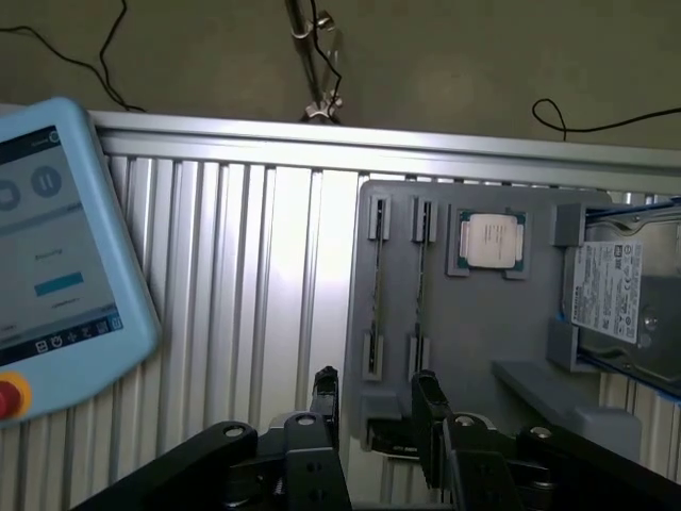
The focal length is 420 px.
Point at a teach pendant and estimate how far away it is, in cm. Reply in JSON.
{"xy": [53, 246], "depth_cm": 32.0}
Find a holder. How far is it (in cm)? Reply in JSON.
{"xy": [532, 341], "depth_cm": 34.0}
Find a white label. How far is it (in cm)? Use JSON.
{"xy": [607, 293], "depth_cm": 27.4}
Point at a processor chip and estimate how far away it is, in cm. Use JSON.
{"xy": [490, 240], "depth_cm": 32.6}
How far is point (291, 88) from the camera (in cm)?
119.8
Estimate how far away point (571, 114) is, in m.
1.175
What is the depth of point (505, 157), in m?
0.349
